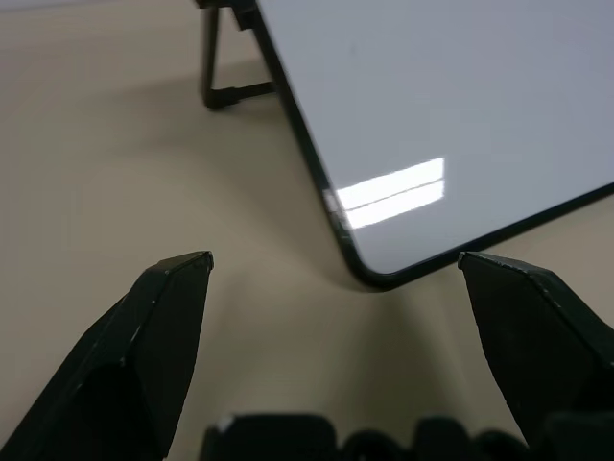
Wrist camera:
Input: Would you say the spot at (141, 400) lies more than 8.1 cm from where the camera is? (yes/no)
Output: no
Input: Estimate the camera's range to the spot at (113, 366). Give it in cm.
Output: ~5.8 cm
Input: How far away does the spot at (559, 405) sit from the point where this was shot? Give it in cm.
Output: ~6.6 cm
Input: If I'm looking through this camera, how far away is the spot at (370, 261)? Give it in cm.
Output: ~10.9 cm
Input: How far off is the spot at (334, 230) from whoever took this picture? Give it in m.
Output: ~0.112 m
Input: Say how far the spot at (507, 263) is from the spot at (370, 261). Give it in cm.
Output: ~3.6 cm
